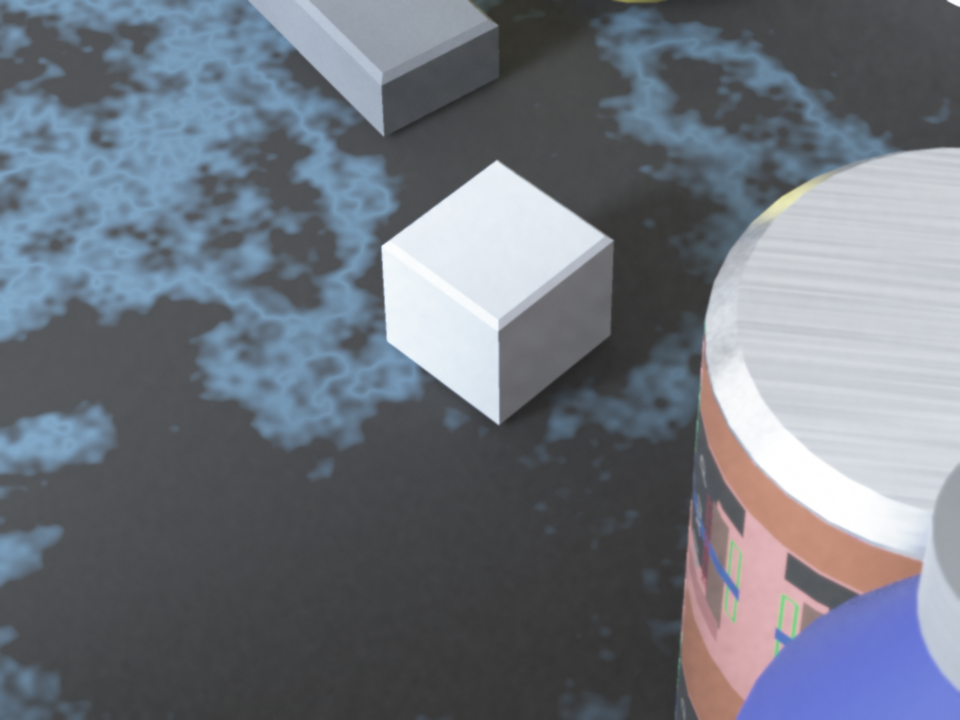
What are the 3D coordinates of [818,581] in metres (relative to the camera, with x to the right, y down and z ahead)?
(0.045, 0.029, 0.368)

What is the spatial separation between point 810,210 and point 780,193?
0.15 m

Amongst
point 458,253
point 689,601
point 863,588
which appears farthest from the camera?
point 458,253

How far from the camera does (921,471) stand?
0.36 meters

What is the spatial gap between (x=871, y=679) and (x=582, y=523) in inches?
7.52

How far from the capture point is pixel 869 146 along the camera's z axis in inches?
21.58

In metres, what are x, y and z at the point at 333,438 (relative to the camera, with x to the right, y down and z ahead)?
(-0.026, 0.014, 0.503)

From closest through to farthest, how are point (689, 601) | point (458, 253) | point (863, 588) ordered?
point (863, 588), point (689, 601), point (458, 253)

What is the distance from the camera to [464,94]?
0.56 m

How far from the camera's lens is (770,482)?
0.36 meters

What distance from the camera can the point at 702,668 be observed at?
41.5 centimetres

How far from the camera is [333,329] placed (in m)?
0.52

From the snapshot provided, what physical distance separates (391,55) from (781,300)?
0.600ft

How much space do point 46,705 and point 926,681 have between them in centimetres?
21.3

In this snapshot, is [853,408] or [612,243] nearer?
[853,408]

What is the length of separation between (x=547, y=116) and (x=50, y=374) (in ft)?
0.37

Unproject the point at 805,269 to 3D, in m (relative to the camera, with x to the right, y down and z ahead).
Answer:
(0.044, -0.012, 0.380)

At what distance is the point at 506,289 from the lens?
487mm

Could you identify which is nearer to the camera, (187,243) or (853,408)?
(853,408)

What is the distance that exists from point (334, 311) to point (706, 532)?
0.15 m

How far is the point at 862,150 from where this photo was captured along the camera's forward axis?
0.55 metres

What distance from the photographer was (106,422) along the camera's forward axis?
506 mm

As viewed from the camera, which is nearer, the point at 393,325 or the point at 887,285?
the point at 887,285
